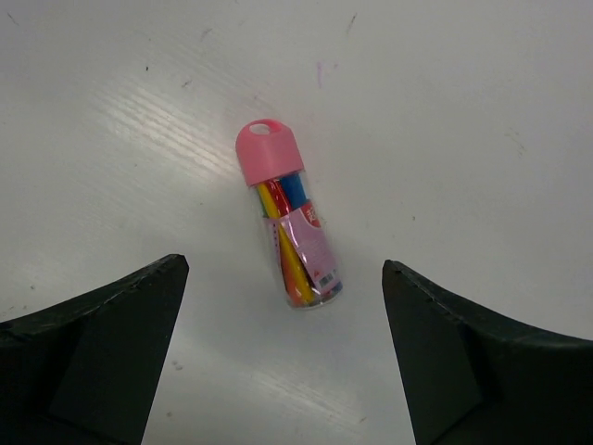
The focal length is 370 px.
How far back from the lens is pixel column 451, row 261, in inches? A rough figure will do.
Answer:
12 in.
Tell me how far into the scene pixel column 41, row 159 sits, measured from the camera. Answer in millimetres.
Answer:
247 mm.
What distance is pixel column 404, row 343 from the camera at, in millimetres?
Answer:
120 mm.
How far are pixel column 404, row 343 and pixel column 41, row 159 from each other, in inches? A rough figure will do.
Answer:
10 in.
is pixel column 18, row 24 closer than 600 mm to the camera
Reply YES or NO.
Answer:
YES.
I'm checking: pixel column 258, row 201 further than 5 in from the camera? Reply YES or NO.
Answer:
YES.
